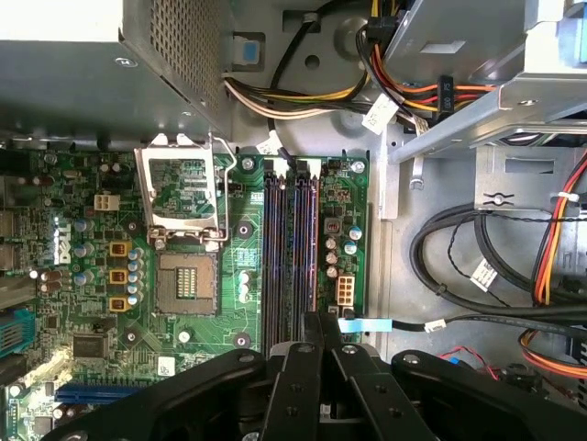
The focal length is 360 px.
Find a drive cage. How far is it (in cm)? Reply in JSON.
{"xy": [486, 79], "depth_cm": 21.4}
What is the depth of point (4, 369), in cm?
22.8
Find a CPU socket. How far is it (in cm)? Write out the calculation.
Pixel: (187, 275)
Opposite edges: (156, 283), (217, 284)
Apparent size = √((217 - 156)² + (284 - 283)²) = 61 px
Physical size ≈ 4.1 cm
Distance = focal length · physical size / apparent size = 360 · 4.1 / 61 = 24.2 cm
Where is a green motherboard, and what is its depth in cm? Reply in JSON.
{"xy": [92, 275], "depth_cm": 24.0}
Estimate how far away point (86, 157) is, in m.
0.24
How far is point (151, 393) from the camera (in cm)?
9.1
